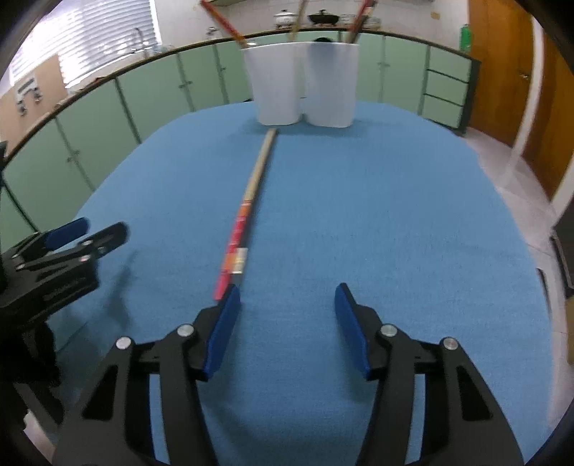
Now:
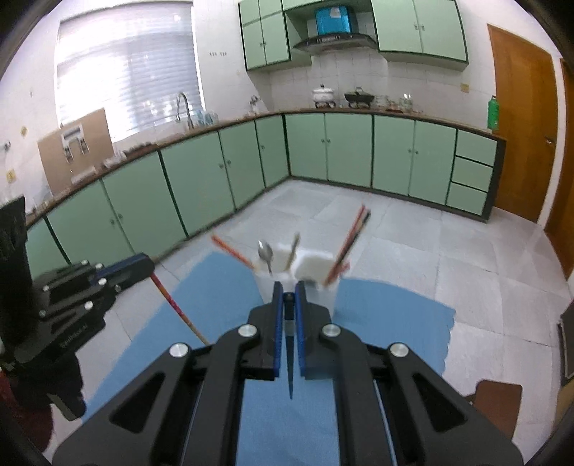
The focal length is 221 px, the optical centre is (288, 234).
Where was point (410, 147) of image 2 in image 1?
[380, 60]
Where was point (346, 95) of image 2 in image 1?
[310, 16]
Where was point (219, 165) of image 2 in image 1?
[179, 85]
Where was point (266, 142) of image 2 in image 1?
[227, 63]
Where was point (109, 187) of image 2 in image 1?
[63, 123]
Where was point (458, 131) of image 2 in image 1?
[430, 47]
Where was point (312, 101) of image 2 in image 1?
[274, 26]
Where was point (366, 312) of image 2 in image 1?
[389, 122]
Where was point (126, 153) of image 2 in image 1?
[80, 89]
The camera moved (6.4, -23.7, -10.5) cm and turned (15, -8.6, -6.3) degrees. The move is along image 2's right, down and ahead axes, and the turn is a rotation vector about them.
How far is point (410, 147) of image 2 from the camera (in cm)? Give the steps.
In image 1: (380, 60)
Lens distortion: too large to triangulate
Estimated depth: about 152.7 cm
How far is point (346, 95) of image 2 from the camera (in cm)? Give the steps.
In image 1: (310, 16)
Lens distortion: too large to triangulate
Estimated depth: about 176.4 cm
